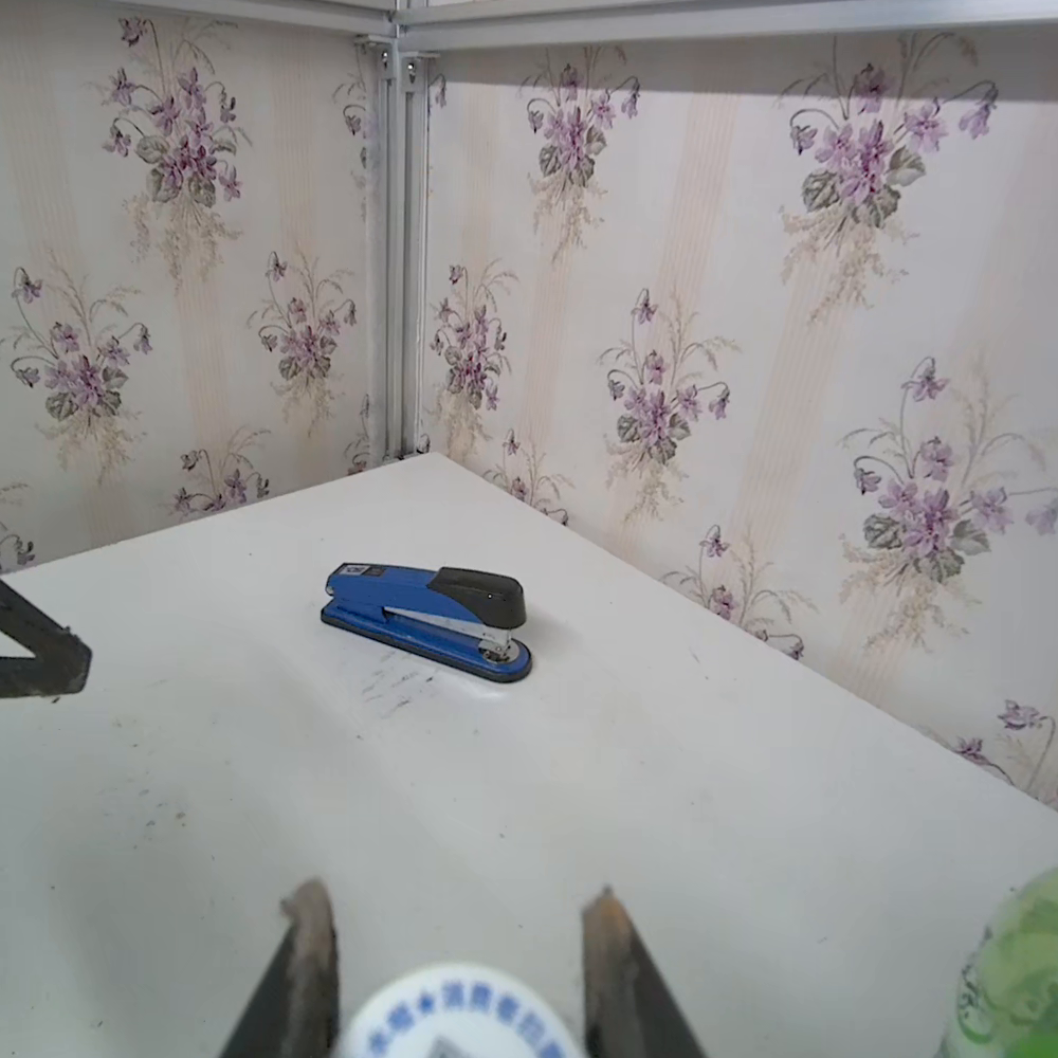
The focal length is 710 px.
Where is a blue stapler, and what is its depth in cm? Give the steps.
Location: (444, 612)
Edges: (422, 655), (439, 569)
Apparent size = sqrt((439 - 422)**2 + (655 - 569)**2) = 88 px
True size ~ 5.7 cm
Distance = focal length * true size / apparent size = 710 * 5.7 / 88 = 46.0 cm
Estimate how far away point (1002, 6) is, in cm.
35.5
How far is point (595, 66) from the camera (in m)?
0.556
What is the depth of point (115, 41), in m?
0.553
